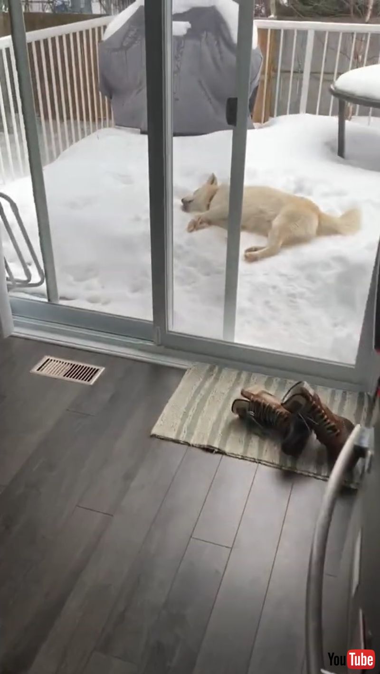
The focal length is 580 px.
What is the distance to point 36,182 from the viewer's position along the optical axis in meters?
2.22

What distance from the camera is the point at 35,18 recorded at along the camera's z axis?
2.05 m

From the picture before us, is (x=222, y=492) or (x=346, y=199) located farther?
(x=346, y=199)

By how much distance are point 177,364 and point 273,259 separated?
2.72ft

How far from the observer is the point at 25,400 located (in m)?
2.03

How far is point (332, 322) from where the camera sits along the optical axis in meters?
2.39

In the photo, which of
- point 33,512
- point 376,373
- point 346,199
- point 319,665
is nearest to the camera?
point 319,665

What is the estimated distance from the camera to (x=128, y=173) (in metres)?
2.46

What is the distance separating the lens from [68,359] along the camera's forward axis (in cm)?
226

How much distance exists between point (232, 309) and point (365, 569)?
160 centimetres

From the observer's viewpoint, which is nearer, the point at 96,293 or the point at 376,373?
the point at 376,373

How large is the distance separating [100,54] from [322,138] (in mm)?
1199

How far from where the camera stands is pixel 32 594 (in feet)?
4.58

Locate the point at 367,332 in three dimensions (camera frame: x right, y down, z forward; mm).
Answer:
(617, -16, 1994)

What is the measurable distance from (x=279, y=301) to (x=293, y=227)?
0.46 metres

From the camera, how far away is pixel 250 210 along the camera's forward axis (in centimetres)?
279

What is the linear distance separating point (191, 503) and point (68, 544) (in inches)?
14.0

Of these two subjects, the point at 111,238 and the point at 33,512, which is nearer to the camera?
the point at 33,512

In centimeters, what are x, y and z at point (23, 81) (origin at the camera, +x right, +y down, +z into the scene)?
(-59, -91, 205)

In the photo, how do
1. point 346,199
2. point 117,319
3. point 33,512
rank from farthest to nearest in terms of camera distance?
point 346,199 → point 117,319 → point 33,512

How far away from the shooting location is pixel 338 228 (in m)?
2.77

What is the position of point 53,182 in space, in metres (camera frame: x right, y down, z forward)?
(-0.60, -0.68, 2.53)

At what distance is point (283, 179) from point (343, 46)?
70cm
